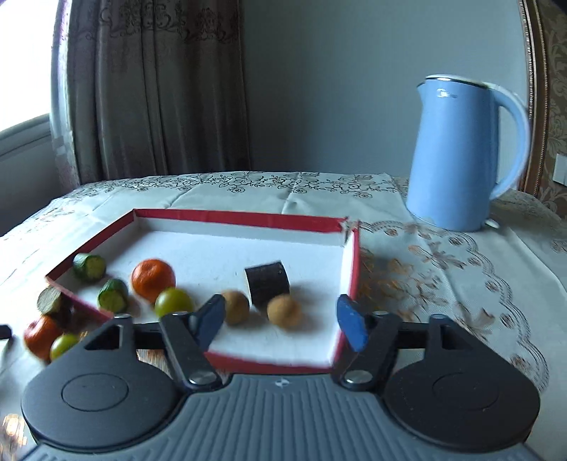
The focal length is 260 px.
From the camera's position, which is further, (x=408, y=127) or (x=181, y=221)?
(x=408, y=127)

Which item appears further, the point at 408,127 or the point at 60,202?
the point at 408,127

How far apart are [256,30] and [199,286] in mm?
1275

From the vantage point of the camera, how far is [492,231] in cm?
32.7

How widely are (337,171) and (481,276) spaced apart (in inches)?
36.70

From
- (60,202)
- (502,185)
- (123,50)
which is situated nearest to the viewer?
(502,185)

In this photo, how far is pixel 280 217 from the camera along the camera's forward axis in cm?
31.1

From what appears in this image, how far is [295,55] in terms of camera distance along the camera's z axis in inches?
38.12

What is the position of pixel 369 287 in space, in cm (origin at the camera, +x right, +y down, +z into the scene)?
(8.7, 5.0, 24.7)

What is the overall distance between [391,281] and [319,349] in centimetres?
11.3

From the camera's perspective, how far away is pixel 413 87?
79.4 centimetres

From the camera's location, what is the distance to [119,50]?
2.047ft

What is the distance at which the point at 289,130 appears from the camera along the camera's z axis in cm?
114.6

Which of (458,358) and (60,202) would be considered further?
(60,202)

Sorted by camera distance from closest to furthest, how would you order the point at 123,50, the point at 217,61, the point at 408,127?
1. the point at 123,50
2. the point at 408,127
3. the point at 217,61

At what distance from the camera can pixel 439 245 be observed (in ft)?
1.005

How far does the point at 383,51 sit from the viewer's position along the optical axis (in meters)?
0.783

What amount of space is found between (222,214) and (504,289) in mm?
355

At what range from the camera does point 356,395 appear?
5.0 centimetres

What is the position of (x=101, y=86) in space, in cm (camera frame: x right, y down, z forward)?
(-57.8, -48.1, 60.5)

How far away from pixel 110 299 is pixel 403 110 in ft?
3.472

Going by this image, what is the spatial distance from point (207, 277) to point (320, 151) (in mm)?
977

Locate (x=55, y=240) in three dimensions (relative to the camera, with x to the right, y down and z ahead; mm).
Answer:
(-410, 8, 353)
